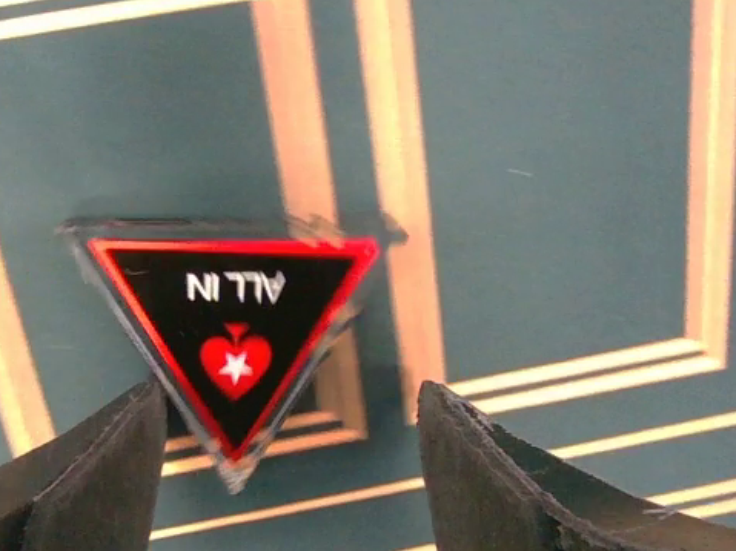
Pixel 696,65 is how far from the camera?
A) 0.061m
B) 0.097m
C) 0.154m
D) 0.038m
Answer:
C
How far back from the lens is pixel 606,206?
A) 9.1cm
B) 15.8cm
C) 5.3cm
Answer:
B
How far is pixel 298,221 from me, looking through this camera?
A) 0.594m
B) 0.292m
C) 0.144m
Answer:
C
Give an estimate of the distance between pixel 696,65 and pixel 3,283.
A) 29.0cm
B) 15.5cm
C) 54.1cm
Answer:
B
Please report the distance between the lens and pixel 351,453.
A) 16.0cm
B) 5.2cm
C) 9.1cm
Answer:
A
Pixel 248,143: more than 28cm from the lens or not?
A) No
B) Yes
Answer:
A
